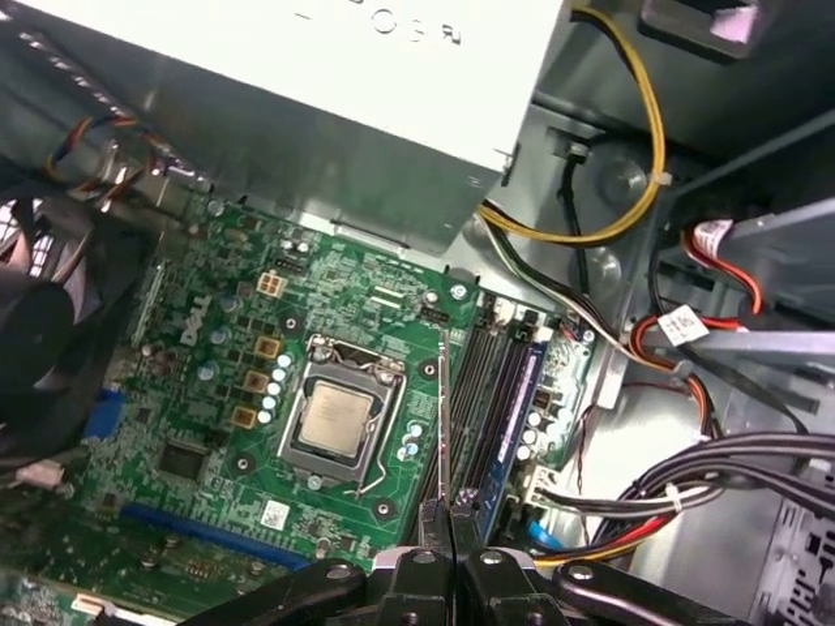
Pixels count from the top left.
The CPU socket seen at (x=352, y=387) sits 26.0 cm from the camera.
The CPU socket seen at (x=352, y=387) is roughly 4.9 cm across.
